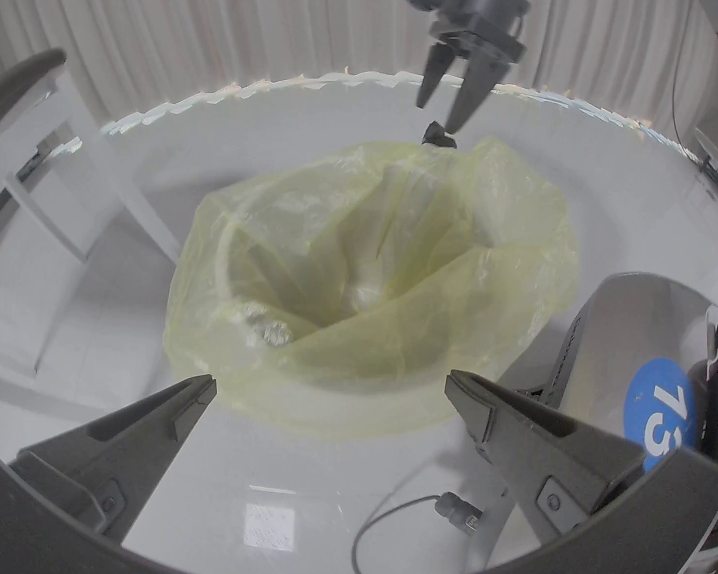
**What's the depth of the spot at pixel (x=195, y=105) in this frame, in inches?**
37.0 in

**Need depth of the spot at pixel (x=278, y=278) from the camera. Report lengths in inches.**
8.8 in

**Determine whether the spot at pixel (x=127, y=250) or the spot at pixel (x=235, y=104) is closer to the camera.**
The spot at pixel (x=127, y=250)

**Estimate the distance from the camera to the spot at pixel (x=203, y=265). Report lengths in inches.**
6.3 in

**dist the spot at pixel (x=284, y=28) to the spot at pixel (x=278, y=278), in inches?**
50.4 in

